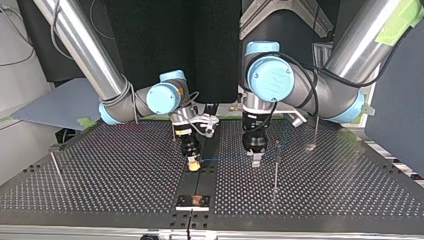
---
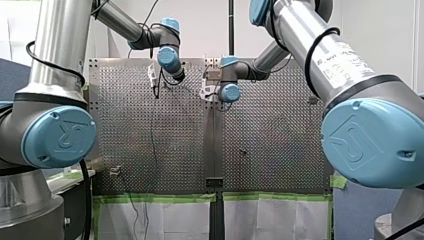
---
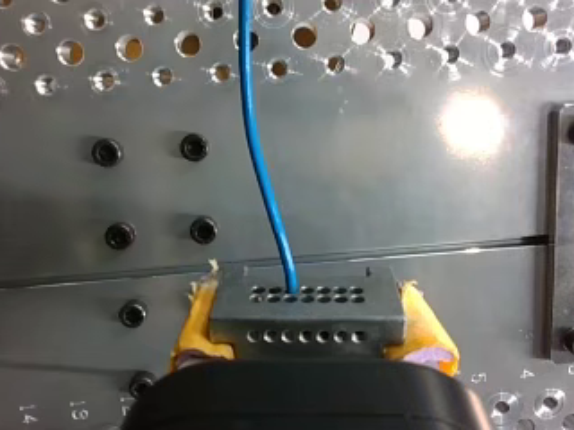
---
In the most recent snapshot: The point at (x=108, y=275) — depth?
Looks like 8.1 inches.
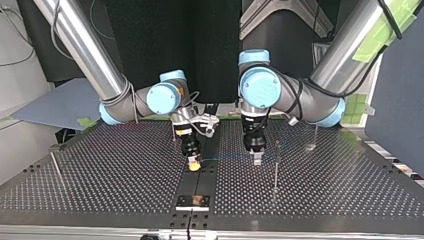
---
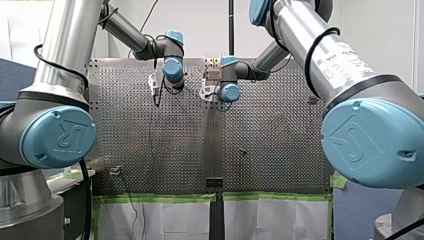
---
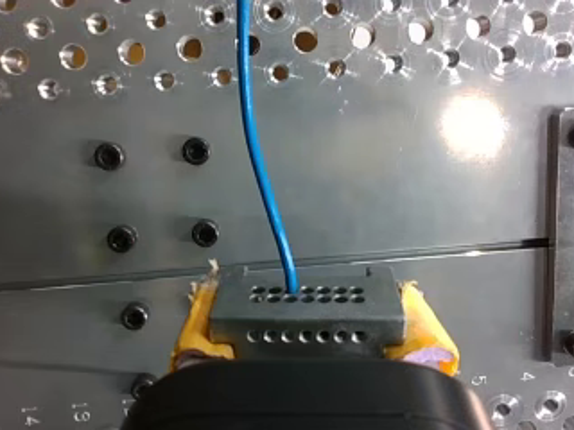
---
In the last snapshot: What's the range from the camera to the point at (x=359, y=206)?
7.9 inches.
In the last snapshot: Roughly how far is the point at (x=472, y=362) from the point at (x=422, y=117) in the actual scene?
Roughly 4.0 inches.
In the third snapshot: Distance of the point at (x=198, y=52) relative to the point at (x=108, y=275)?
Somewhere around 3.5 inches.
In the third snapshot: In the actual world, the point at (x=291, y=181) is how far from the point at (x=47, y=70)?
Approximately 3.6 inches.
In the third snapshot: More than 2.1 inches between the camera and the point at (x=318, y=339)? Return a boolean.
true
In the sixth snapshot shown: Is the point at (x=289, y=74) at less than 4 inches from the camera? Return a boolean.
false
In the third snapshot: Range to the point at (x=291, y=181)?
Looks like 7.8 inches.
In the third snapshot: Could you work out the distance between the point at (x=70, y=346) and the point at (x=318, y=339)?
That's roughly 5.5 inches.
